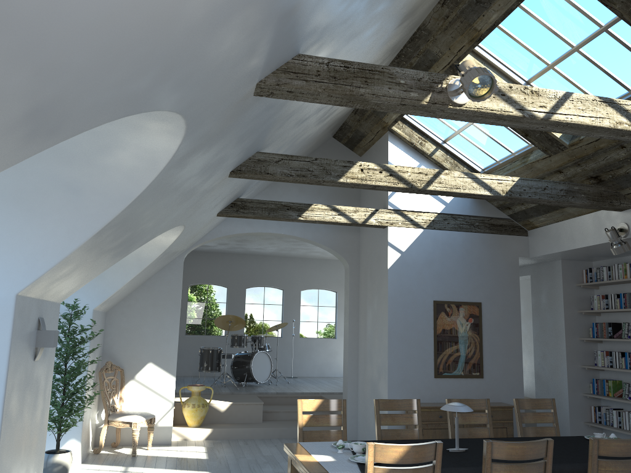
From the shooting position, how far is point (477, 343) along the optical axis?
7.65m

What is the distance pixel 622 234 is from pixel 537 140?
1.49 meters

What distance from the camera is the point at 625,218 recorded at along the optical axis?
6.34m

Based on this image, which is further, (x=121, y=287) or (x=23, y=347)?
(x=121, y=287)

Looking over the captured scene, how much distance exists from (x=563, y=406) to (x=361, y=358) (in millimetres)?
2993

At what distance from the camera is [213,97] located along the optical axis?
2.96 metres

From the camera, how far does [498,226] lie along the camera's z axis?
805 cm

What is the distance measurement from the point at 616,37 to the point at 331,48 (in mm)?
2802

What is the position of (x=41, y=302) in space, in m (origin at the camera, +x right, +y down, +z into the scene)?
(-2.11, 0.51, 4.20)

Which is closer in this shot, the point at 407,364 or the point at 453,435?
the point at 453,435

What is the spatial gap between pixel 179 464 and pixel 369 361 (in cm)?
297

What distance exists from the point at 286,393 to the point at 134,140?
756 cm

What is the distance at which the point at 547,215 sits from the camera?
7.48 meters

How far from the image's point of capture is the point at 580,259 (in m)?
8.10

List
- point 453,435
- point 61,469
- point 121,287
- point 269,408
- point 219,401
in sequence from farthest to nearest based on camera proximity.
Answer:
point 269,408
point 219,401
point 121,287
point 61,469
point 453,435

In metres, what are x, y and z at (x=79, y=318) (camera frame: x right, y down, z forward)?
(-2.63, 0.91, 6.07)

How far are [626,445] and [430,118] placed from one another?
5.07 meters

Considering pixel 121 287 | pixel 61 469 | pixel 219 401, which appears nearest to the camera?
pixel 61 469

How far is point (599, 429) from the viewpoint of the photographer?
25.9 feet

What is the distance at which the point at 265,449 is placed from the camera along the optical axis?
7497 millimetres

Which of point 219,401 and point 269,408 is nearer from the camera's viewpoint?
point 219,401

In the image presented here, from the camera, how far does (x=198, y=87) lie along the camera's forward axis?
266 centimetres

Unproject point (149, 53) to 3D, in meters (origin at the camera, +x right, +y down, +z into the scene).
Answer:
(-0.61, -0.67, 2.01)
